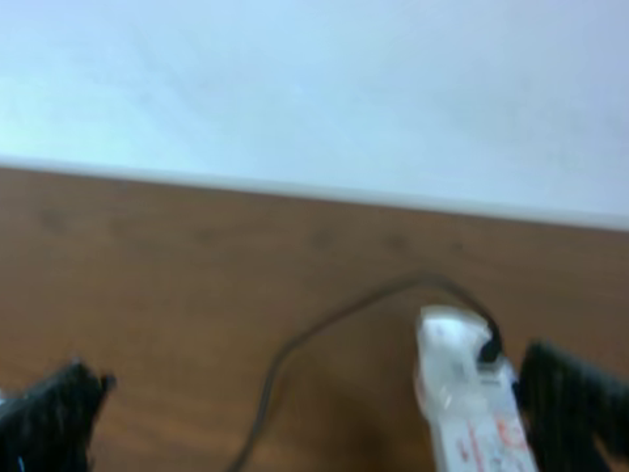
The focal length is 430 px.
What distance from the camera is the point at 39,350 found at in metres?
0.37

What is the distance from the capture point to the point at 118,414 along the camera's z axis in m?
0.33

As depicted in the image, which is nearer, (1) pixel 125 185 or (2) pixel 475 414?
(2) pixel 475 414

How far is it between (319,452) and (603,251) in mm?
444

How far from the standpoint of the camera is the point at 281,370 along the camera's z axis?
379 millimetres

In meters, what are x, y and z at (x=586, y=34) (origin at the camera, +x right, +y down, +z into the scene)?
(0.274, -0.203, 0.439)

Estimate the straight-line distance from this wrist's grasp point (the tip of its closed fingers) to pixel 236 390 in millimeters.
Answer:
289

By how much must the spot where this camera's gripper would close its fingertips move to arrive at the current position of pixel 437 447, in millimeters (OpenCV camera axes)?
(98, 126, 232)

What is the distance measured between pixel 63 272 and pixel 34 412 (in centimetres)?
43.1

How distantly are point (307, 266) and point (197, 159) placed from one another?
22.0cm

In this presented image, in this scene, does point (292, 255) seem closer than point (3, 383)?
No

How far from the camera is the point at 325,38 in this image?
46.0 cm

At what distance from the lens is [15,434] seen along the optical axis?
6.7 centimetres

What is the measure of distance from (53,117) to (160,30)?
0.20 meters

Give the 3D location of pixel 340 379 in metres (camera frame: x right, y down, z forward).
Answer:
(0.022, 0.127, 0.378)

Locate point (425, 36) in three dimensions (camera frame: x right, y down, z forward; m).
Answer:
(0.116, -0.211, 0.452)

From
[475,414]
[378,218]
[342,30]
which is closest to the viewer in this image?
[475,414]

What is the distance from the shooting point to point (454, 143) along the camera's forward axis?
52.7cm

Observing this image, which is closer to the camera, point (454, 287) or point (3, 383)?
point (3, 383)

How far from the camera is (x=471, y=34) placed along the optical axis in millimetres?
447

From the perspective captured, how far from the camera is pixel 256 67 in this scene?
19.02 inches

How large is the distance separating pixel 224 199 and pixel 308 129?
14.5cm

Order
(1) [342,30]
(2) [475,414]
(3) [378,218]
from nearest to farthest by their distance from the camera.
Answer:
1. (2) [475,414]
2. (1) [342,30]
3. (3) [378,218]

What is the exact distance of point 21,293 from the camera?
0.42 meters

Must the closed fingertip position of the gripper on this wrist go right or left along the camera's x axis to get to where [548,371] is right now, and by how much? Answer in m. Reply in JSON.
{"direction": "right", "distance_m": 0.052}

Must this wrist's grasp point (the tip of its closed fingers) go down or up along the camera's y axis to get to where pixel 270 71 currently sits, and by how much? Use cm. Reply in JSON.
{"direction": "up", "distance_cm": 22.3}

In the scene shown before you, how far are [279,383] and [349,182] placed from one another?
11.66 inches
